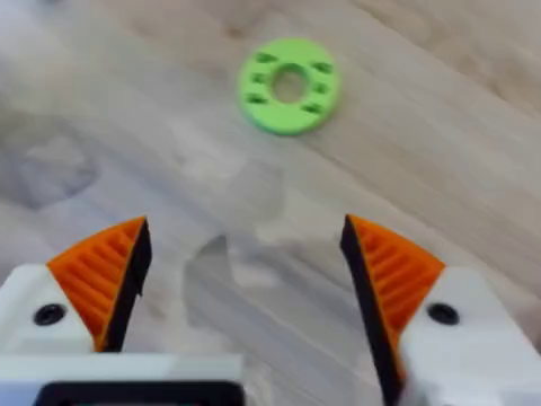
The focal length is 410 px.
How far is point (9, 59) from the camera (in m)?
0.395
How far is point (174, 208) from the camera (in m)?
0.384
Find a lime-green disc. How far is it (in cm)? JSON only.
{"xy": [287, 54], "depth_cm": 36.7}
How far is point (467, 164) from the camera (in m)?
0.376
